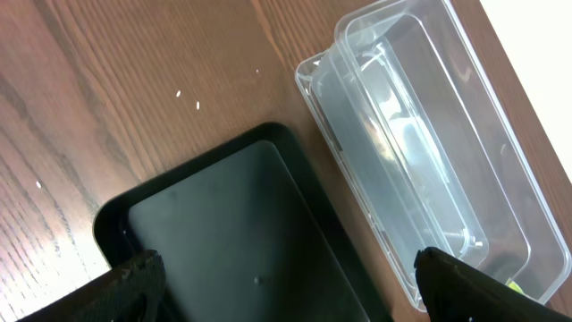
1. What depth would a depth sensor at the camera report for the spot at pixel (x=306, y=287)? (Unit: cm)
Depth: 30.7 centimetres.
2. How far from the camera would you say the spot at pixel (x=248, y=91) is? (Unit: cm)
Roughly 31.5 centimetres from the viewpoint.
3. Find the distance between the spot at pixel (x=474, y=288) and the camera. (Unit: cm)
The depth is 6.6 centimetres.
